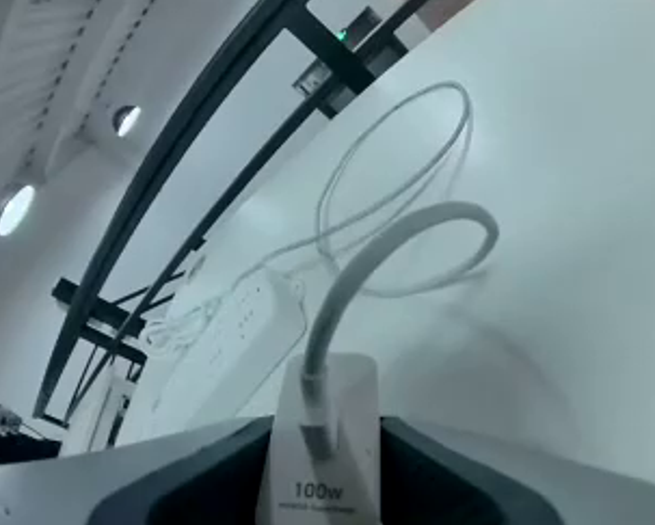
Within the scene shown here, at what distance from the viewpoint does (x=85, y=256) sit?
4.016m

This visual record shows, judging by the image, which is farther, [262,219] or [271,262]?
[262,219]

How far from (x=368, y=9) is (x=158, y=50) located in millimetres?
3378

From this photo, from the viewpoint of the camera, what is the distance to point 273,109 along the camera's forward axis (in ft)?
16.867

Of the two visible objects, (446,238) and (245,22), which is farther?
(245,22)

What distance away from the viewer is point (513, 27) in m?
0.224

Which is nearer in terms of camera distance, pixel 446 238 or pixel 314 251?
pixel 446 238

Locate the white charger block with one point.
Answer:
(318, 485)

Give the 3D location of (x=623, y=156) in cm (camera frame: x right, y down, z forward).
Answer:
(13.1, -4.7, 11.0)

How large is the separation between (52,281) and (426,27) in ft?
21.257

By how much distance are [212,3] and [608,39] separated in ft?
18.865

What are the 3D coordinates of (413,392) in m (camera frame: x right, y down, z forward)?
(0.039, 0.058, 0.138)

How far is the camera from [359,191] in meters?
0.281

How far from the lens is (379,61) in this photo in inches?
188.91

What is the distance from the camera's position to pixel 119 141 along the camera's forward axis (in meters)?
5.216

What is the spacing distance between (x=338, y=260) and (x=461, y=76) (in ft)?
0.637

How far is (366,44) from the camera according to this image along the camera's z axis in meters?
0.637

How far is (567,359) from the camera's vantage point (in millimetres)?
96
